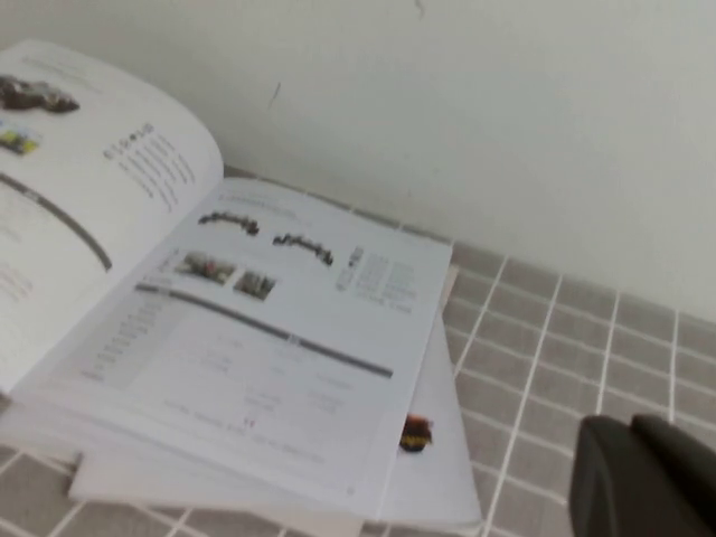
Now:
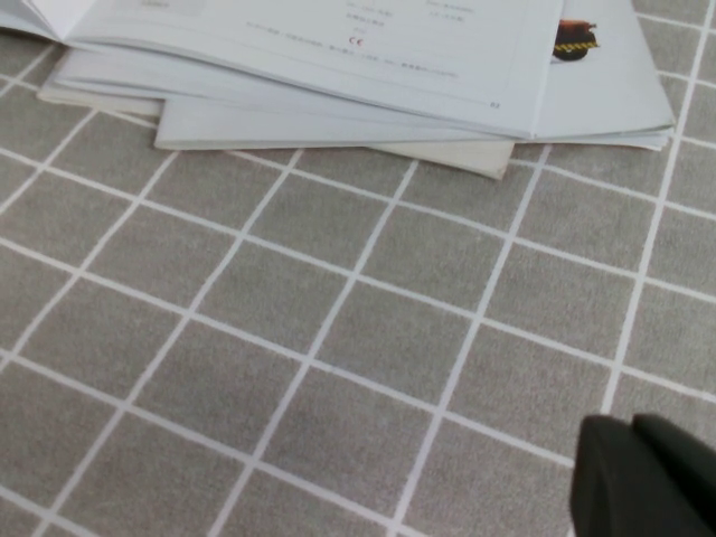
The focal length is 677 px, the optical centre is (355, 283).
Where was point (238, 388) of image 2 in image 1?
out of view
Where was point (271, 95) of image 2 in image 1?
[175, 461]
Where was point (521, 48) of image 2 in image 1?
[376, 438]
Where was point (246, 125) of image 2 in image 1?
[149, 485]
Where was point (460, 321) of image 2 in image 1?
out of view
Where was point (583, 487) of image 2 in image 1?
on the gripper
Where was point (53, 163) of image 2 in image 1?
out of view
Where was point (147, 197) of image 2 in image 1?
out of view
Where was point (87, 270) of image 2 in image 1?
out of view
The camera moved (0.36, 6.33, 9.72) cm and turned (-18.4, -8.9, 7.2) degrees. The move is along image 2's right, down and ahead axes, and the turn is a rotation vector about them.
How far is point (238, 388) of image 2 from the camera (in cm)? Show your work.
Same point in image 1: out of view, so can't triangulate
Depth by eye ≈ 23.9 cm
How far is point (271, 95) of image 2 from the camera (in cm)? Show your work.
Same point in image 1: (175, 461)
Lens distortion: small
Corrected for the turn = (175, 461) rotated by (18.4, 8.9, -7.2) degrees = (298, 251)
Parallax in y = 251 - 95 = 156 px
Pixels from centre = 251 - 283 = -32 px
Depth = (focal length * move down - pixels from centre * move ahead) / parallax = (677 * 6.33 - (-32) * 9.72) / 156 = (4285.41 - (-311.04)) / 156 = 4596.45 / 156 = 29.5 cm
